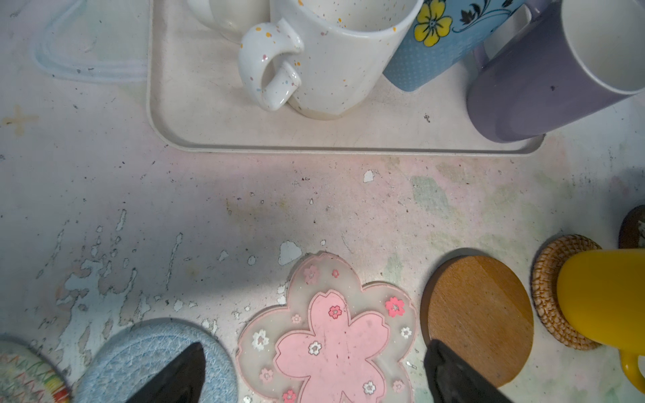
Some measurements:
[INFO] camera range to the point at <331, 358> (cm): 19.1
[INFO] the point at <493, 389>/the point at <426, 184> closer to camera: point at <493, 389>
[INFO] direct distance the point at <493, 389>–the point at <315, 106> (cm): 17.8
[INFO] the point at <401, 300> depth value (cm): 20.5
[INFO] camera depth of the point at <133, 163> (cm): 18.3
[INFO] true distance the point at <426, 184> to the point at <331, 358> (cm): 17.4
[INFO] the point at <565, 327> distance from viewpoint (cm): 22.3
